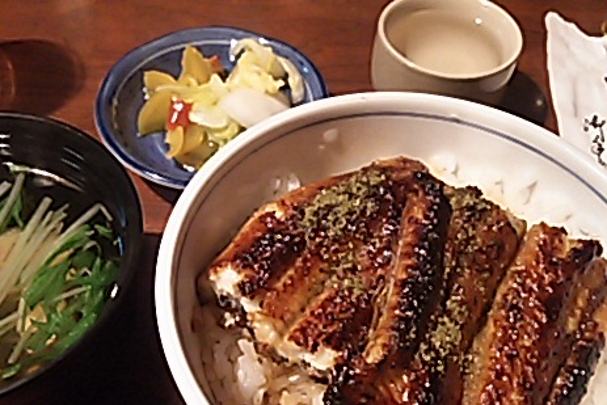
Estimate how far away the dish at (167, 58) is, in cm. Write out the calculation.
Endpoints: (116, 158), (292, 47)
True span ≈ 10.2 cm
Apparent span = sqrt((292 - 116)^2 + (158 - 47)^2) = 208 px
Focal length ≈ 730 px
Distance = focal length * true span / apparent span = 730 * 10.2 / 208 = 35.8 cm
